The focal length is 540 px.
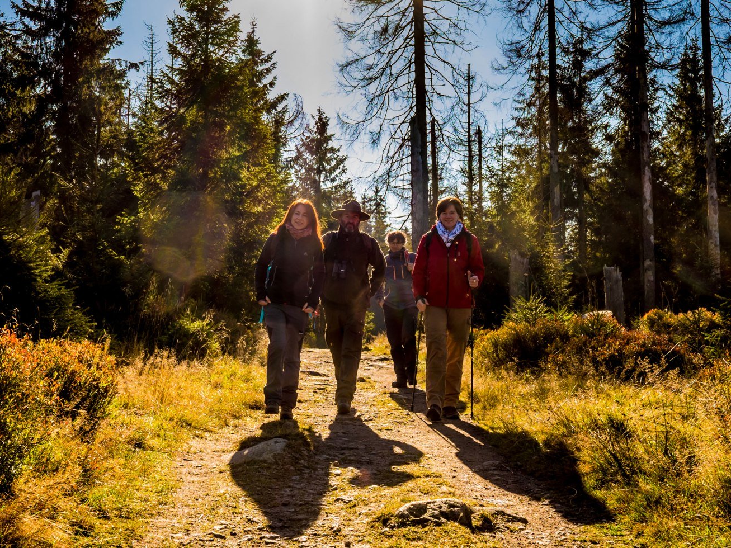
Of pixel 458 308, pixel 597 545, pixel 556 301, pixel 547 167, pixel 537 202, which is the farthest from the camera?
pixel 547 167

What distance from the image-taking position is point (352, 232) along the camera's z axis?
6.71 meters

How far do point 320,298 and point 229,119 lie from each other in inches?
353

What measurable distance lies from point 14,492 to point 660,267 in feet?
93.7

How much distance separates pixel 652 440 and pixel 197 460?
3676mm

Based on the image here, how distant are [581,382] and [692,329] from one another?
9.36 feet

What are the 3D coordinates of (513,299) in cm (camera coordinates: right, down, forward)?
(331, 57, 1224)

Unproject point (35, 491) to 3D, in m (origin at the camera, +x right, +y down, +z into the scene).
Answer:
(-1.83, 1.20, 2.89)

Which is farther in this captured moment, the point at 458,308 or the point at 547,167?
the point at 547,167

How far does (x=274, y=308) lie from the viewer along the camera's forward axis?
19.8ft

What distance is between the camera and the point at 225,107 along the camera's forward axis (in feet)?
44.5

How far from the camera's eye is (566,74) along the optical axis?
2024 cm

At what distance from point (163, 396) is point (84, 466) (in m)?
2.44

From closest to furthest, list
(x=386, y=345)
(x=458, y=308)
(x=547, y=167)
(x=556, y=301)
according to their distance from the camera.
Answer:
(x=458, y=308) → (x=556, y=301) → (x=386, y=345) → (x=547, y=167)

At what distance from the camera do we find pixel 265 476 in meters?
4.20

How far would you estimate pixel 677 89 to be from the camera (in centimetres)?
2133

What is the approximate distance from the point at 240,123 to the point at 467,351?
825 centimetres

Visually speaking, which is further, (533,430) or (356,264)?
(356,264)

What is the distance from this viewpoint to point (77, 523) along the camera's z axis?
9.79 ft

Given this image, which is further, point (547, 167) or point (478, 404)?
point (547, 167)

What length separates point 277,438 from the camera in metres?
4.99

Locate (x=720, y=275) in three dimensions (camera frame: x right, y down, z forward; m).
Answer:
(10.67, 0.06, 16.79)

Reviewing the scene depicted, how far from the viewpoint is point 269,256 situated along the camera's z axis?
6109mm
